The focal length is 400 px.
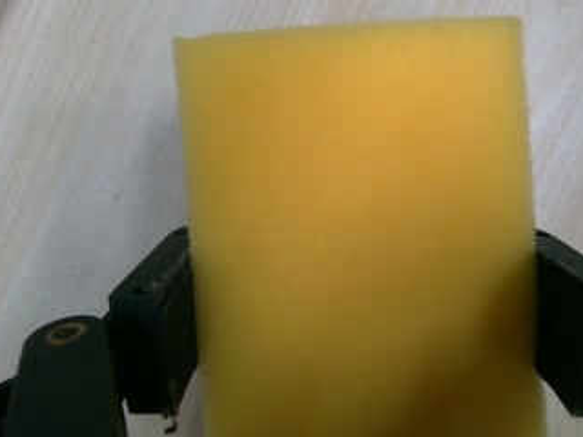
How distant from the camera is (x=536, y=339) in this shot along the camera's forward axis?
3.04 inches

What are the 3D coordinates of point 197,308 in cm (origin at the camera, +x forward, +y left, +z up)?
(8.3, 1.9, -1.9)

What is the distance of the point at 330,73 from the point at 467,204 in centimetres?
3.3

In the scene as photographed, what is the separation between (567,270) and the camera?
6.9 centimetres

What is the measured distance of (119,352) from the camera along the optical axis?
0.07 metres

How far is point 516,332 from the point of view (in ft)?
0.24

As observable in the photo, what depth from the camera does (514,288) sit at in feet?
0.24

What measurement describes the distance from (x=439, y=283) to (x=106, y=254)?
9.3 centimetres

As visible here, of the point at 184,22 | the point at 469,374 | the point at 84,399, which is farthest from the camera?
the point at 184,22

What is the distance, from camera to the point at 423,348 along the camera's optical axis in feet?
0.23

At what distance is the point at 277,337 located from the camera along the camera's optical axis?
74mm

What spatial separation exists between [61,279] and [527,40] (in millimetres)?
157

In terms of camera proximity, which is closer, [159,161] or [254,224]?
[254,224]

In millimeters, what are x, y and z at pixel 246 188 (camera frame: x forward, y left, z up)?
(72, 8, 5)

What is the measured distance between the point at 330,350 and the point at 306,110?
43mm

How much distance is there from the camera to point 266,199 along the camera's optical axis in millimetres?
71

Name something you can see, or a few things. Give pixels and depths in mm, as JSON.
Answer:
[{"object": "sponge", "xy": [354, 210], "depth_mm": 69}]

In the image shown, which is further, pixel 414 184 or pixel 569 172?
pixel 569 172
